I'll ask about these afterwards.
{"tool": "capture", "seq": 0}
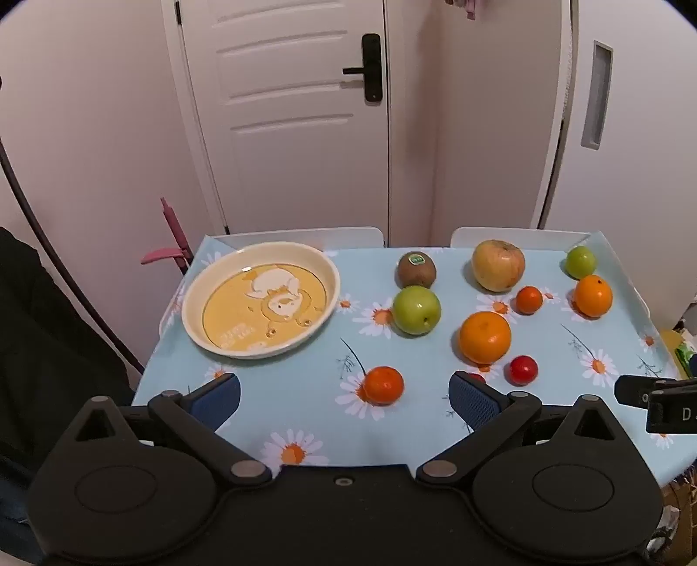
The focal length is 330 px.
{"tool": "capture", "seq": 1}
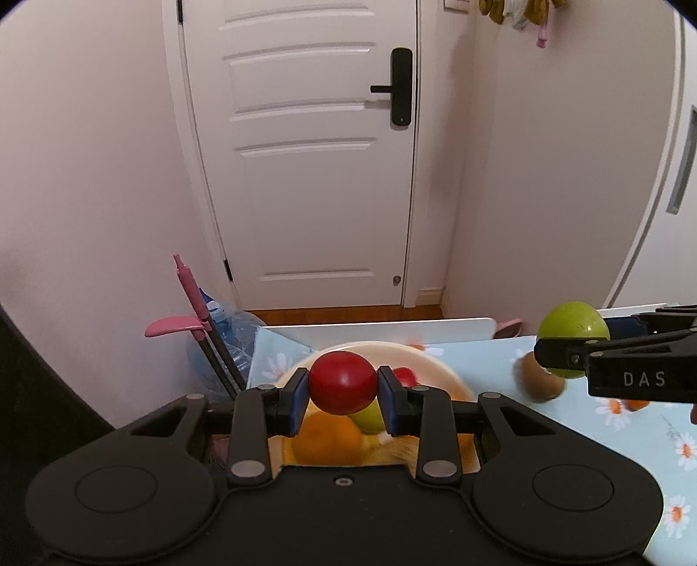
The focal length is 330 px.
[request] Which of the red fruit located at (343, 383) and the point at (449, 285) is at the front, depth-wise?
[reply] the red fruit located at (343, 383)
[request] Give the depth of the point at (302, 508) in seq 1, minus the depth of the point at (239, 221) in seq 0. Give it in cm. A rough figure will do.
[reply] -140 cm
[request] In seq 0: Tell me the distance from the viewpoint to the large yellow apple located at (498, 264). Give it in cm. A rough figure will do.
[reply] 37 cm
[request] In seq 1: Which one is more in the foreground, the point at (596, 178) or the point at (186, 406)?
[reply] the point at (186, 406)
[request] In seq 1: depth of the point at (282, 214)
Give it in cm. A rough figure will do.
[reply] 120 cm
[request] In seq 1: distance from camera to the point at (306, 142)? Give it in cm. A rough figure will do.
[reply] 102 cm
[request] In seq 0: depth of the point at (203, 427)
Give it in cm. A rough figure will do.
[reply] 8 cm
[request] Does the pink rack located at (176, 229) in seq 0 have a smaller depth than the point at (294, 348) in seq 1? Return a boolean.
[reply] false
